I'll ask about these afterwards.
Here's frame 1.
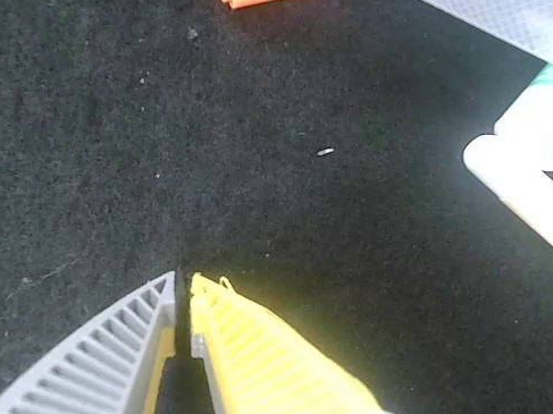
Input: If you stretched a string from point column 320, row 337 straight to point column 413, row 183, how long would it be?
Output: 49 millimetres
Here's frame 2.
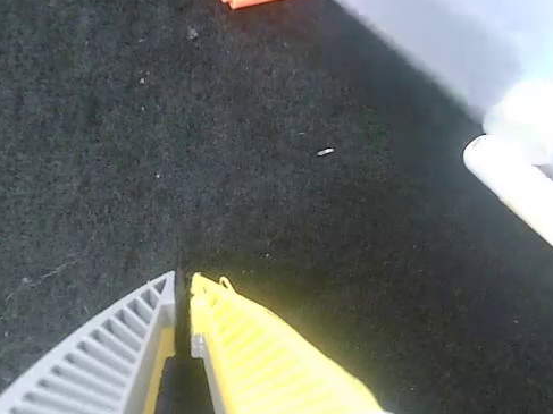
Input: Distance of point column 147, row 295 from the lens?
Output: 116 millimetres
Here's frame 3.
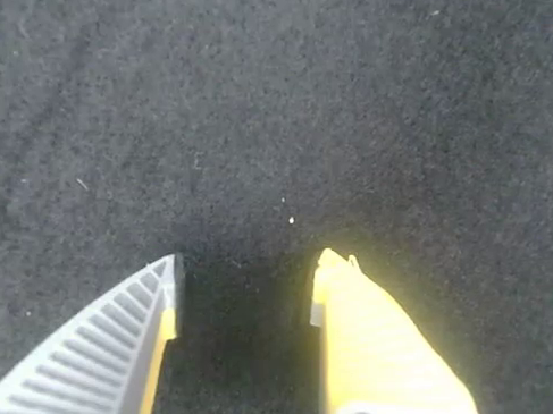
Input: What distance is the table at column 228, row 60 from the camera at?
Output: 132 millimetres
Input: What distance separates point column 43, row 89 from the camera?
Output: 130 millimetres
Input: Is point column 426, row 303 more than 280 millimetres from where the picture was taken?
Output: No
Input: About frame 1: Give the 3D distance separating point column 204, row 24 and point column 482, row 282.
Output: 104 millimetres
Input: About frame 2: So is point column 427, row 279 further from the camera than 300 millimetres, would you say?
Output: No
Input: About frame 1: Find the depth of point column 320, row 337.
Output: 142 millimetres
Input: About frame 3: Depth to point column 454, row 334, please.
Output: 150 millimetres
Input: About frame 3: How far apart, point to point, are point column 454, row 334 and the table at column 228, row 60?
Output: 98 millimetres
